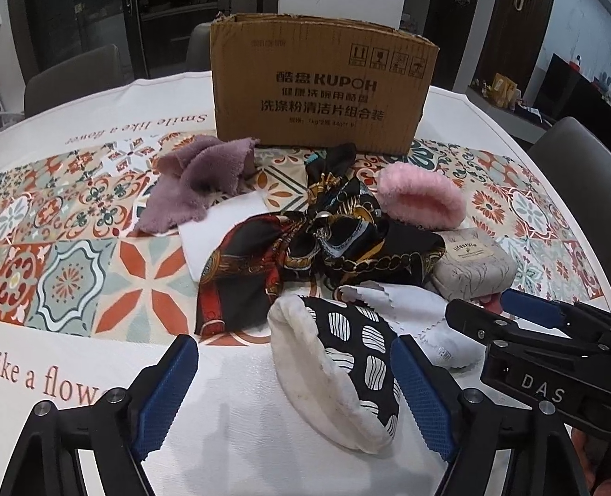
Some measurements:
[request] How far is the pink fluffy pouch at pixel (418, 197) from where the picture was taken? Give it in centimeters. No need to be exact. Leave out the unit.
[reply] 24
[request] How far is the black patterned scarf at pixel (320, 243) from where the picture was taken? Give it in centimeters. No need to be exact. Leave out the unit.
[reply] 19
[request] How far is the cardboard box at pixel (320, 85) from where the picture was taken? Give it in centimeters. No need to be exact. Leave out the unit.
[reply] 26
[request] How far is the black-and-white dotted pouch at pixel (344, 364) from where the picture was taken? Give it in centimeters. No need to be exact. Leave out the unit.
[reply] 13
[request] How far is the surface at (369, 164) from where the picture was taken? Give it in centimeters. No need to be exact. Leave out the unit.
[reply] 32
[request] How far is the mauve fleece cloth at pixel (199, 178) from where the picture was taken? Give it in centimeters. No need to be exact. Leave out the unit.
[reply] 24
